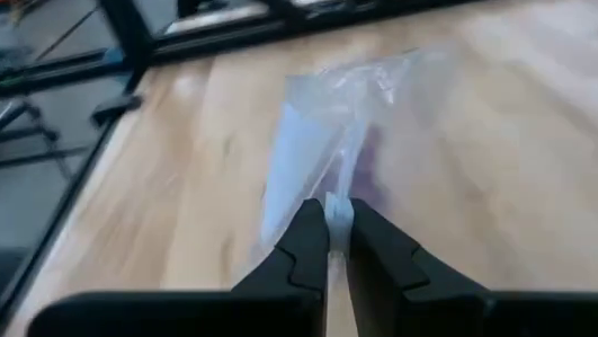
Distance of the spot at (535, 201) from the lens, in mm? It's roughly 229 millimeters from the lens.
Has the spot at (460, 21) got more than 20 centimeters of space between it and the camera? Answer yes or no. Yes
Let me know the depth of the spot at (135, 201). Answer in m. 0.300 meters.
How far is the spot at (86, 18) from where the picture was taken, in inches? 132.2 inches.
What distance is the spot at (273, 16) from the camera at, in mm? The camera is 500 millimeters from the spot at (273, 16).
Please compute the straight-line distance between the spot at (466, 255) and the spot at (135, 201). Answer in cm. Straight line: 24.7 centimeters.
